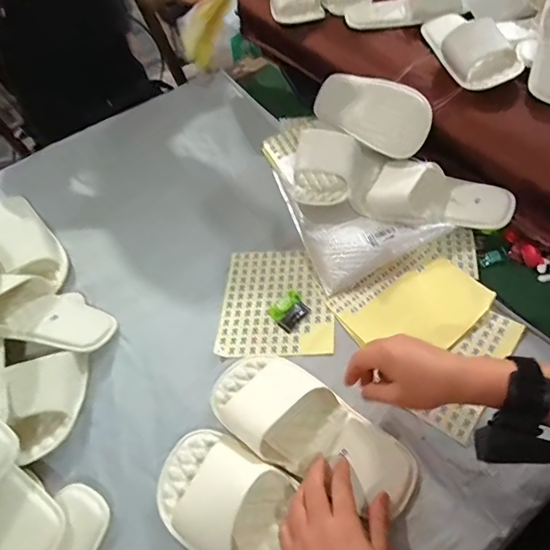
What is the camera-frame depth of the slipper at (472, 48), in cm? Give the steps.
Edge pixels: (451, 13), (499, 85)
Real size parallel to the image plane ≈ 13.9 cm
Size in the image = √((499 − 451)² + (85 − 13)²) = 87 px
Focal length ≈ 420 px
Depth = focal length × real size ÷ size in the image = 420 × 13.9 ÷ 87 = 67.1 cm
